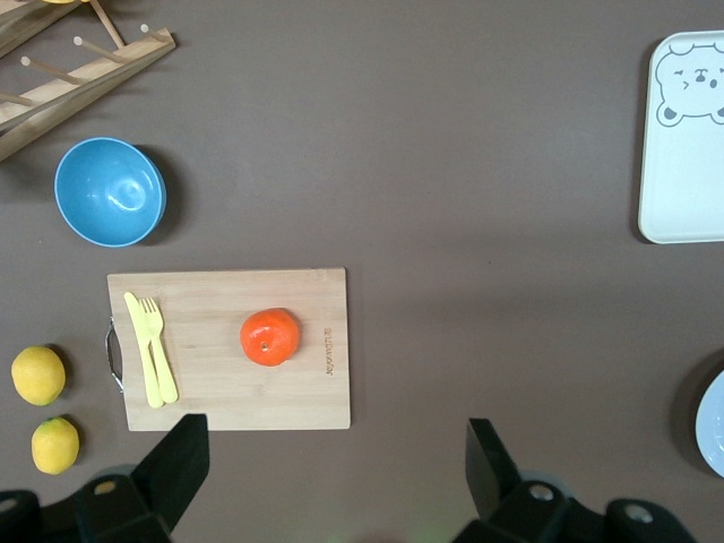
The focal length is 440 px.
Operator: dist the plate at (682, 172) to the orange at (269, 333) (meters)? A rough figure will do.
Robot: 0.58 m.
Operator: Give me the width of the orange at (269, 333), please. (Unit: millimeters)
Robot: 77 mm.
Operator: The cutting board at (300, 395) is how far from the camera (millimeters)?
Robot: 636 mm.
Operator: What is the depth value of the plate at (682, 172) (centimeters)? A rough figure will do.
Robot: 58 cm.
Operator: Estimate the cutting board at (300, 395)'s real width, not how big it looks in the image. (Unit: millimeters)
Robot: 326 mm.
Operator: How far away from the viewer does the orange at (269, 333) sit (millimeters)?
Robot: 559 mm.
